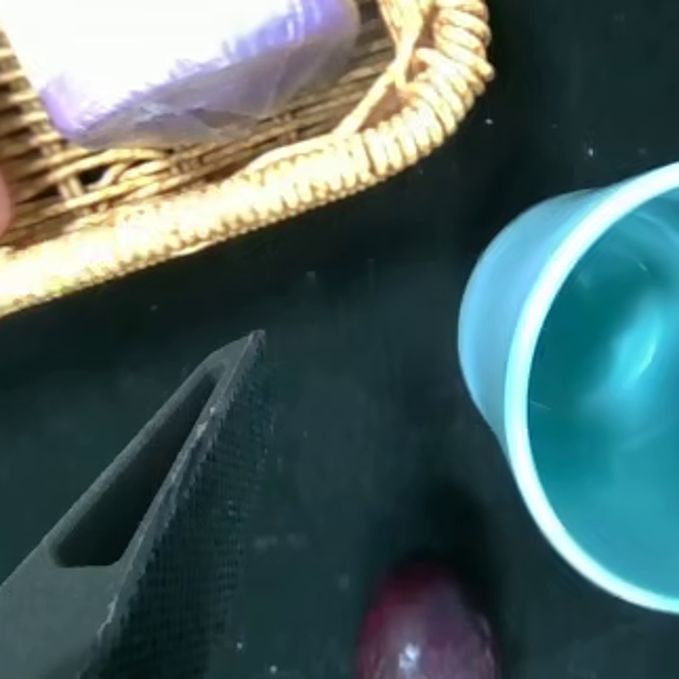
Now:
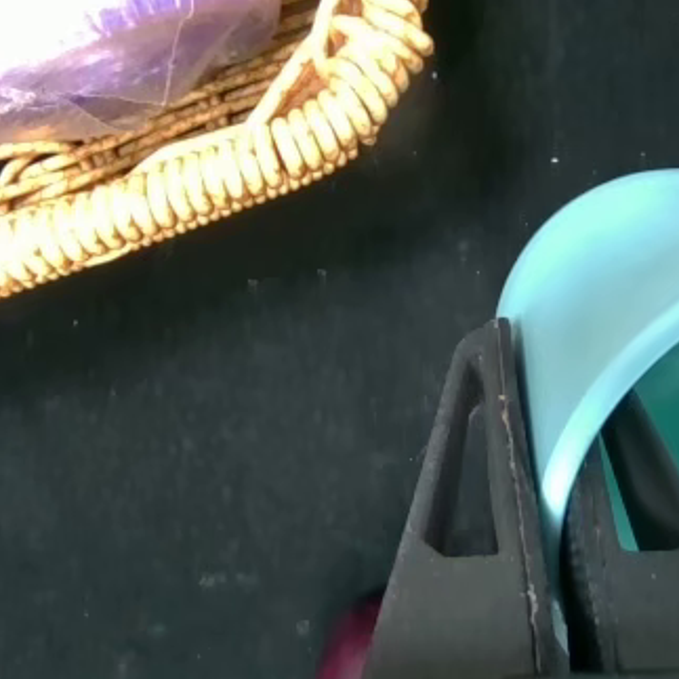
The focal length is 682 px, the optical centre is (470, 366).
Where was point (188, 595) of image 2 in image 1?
[242, 556]
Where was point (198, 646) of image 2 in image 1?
[249, 603]
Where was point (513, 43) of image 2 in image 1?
[540, 72]
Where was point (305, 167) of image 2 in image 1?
[390, 167]
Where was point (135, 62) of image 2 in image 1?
[247, 82]
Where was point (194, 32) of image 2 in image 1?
[297, 60]
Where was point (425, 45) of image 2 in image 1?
[488, 72]
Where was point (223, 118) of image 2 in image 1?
[294, 132]
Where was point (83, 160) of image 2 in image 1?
[173, 166]
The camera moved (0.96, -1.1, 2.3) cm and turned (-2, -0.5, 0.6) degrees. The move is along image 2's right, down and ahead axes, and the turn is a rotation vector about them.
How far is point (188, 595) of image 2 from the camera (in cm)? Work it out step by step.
In image 1: (242, 556)
Lens distortion: small
With the camera's turn undone = (242, 556) rotated by (2, 0.5, -0.6) degrees = (252, 532)
Disparity in x = 252 - 188 = 64 px
Pixels from centre = 252 - 470 = -218 px
Depth = (focal length · move right - pixels from centre · move ahead) / disparity = (682 · 0.96 - (-218) · 2.3) / 64 = (654.72 - (-501.4)) / 64 = 1156.12 / 64 = 18.1 cm
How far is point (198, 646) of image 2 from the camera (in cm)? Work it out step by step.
In image 1: (249, 603)
Lens distortion: small
With the camera's turn undone = (249, 603) rotated by (2, 0.5, -0.6) degrees = (260, 578)
Disparity in y = 578 - 646 = -68 px
Pixels from centre = 578 - 366 = 212 px
Depth = (focal length · move down - pixels from centre · move ahead) / disparity = (682 · (-1.1) - 212 · 2.3) / (-68) = (-750.2 - 487.6) / (-68) = -1237.8 / (-68) = 18.2 cm
